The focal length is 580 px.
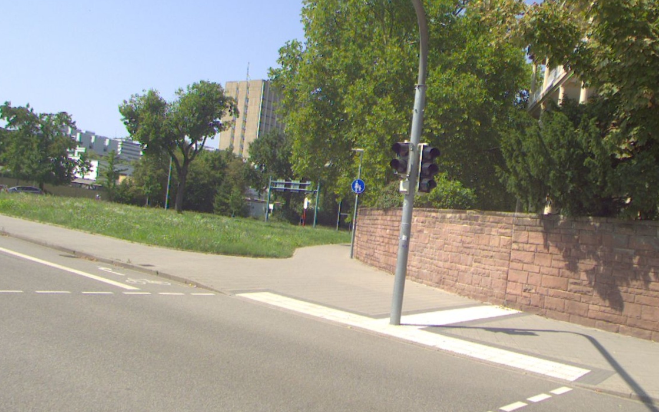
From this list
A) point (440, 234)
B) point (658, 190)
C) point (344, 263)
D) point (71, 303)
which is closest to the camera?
point (71, 303)

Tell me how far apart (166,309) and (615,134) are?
9037mm

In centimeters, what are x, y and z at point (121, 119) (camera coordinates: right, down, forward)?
(-1635, -649, 4861)

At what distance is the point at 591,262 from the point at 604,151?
8.76ft

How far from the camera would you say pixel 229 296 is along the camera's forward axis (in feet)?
38.5

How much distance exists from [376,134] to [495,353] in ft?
68.3

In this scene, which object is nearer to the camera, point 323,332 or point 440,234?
point 323,332

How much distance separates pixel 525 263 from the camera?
13.7m

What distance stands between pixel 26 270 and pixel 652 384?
11222mm

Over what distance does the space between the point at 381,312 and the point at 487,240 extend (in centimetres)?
486

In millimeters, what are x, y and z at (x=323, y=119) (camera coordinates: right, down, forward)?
(-261, -4772, 34090)

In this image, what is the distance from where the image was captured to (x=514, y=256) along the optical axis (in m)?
14.1

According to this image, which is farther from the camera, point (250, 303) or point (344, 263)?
point (344, 263)

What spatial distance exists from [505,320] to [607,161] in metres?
3.73

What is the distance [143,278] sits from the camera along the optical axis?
42.8 feet

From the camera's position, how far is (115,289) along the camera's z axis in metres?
10.7

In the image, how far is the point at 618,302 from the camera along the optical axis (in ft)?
38.1

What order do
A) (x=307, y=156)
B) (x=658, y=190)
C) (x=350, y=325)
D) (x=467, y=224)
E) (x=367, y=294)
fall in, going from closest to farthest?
1. (x=350, y=325)
2. (x=658, y=190)
3. (x=367, y=294)
4. (x=467, y=224)
5. (x=307, y=156)

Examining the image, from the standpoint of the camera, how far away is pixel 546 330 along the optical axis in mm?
11020

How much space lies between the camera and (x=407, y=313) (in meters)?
11.7

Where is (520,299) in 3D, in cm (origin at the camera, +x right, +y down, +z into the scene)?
(468, 220, 1371)

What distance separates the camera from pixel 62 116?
82.3 meters

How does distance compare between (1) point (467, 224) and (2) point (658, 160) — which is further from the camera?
(1) point (467, 224)
